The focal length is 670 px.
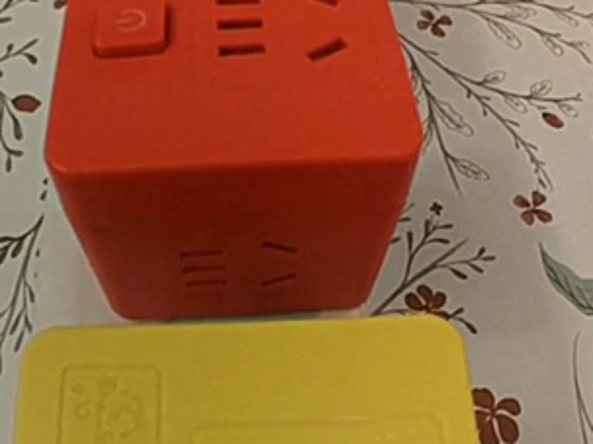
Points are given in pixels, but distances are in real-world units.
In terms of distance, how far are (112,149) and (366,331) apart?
0.149 feet

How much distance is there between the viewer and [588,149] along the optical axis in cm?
21.2

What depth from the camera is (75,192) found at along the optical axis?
97 mm

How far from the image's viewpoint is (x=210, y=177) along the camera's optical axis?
9.8cm

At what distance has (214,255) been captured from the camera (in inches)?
4.55

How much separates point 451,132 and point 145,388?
0.160 m

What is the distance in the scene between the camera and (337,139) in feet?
0.326

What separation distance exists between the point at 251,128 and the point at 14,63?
0.166 m

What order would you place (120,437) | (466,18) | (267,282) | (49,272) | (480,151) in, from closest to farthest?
(120,437) < (267,282) < (49,272) < (480,151) < (466,18)

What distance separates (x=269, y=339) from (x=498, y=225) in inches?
5.15

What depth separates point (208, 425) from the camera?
0.077m

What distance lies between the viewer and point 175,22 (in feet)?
0.360

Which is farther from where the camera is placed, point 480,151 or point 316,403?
point 480,151

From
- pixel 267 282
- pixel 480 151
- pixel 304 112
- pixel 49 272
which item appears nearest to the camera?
pixel 304 112

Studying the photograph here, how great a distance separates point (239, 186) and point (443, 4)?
0.178 metres

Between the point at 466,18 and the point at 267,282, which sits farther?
the point at 466,18

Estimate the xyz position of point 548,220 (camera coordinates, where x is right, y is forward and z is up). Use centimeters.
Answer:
(7.9, 19.8, 0.1)

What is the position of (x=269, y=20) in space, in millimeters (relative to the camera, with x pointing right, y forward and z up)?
(-4, 111, 34)

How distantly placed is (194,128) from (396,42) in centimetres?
3.8

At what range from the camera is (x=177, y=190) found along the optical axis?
0.327 feet

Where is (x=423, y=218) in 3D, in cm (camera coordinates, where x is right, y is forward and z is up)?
(3.8, 19.7, 0.1)

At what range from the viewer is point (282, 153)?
3.84 inches

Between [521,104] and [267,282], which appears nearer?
[267,282]
